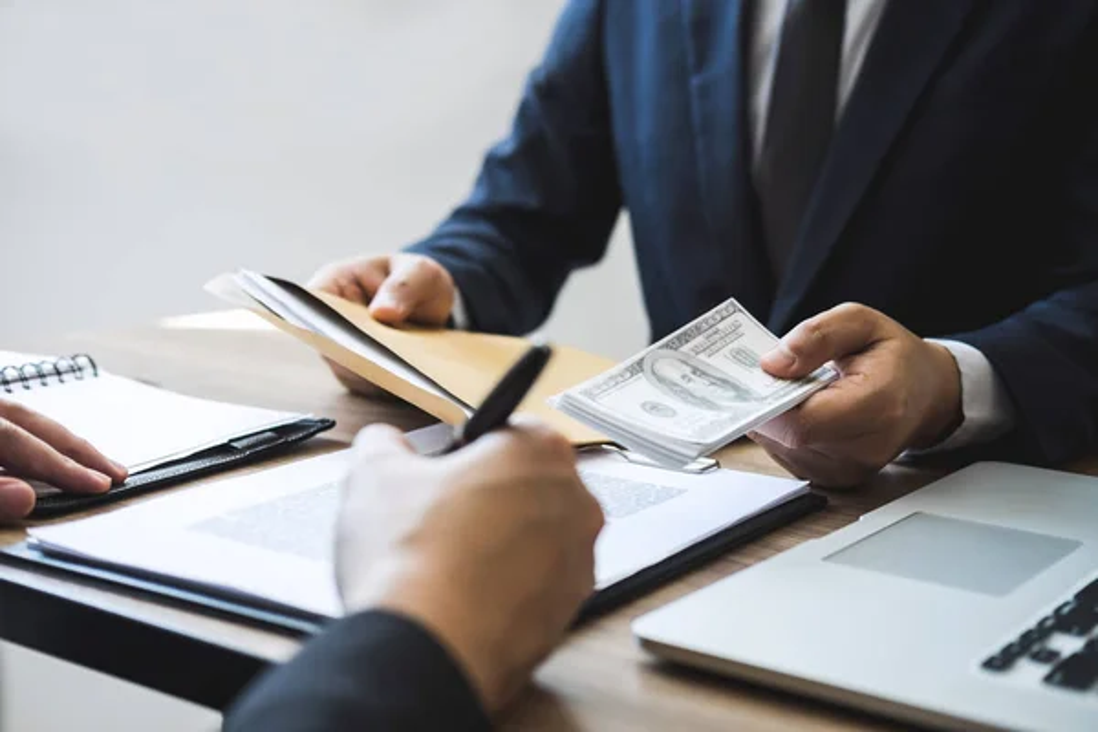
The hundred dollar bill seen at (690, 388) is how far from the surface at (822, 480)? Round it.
~9cm.
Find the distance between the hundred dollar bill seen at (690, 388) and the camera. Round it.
~102cm.
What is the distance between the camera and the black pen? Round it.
~79cm.
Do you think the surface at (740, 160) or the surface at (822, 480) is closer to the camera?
The surface at (822, 480).
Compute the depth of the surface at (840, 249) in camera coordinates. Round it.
~131cm.
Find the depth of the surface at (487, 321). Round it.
~135cm.
